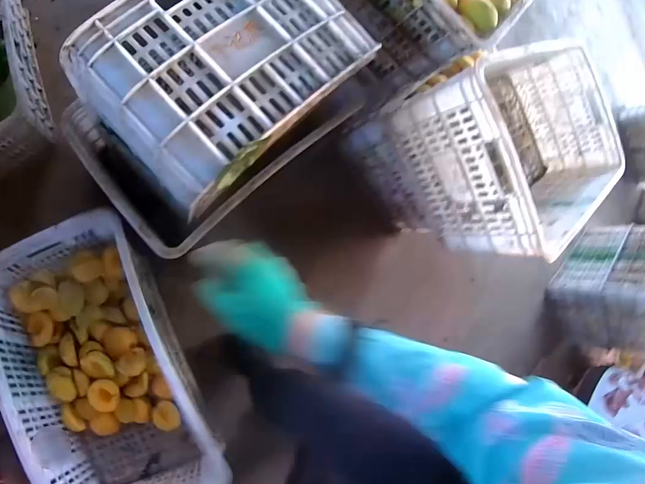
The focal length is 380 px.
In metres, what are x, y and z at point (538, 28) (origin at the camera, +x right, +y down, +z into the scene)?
(1.099, -1.123, 1.467)

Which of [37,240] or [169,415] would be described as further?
[169,415]

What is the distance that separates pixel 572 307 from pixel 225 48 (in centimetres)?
160.2

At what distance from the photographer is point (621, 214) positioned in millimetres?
1807

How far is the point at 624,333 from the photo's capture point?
3.457 ft

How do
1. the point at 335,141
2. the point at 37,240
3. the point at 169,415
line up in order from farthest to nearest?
the point at 335,141
the point at 169,415
the point at 37,240

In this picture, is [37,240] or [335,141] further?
[335,141]

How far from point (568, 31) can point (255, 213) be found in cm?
213.1

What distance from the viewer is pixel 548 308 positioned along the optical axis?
4.560 ft

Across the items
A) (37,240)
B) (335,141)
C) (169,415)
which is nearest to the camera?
(37,240)

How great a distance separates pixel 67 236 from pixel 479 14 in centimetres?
84.4

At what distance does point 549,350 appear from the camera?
1.46m

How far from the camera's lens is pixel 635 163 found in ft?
5.98

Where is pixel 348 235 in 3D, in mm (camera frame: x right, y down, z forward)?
(75, -19, 1098)

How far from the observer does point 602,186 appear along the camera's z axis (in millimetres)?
688

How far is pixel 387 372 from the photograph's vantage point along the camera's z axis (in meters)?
0.30

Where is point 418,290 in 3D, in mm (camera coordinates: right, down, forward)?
(303, 151, 1149)

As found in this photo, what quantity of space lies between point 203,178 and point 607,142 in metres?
0.96

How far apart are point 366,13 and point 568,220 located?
56.8cm

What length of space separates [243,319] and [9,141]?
0.73 metres

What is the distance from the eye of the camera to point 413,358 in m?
0.30

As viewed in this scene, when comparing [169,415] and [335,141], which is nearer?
[169,415]

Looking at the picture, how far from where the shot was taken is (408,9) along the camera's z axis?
0.55 meters
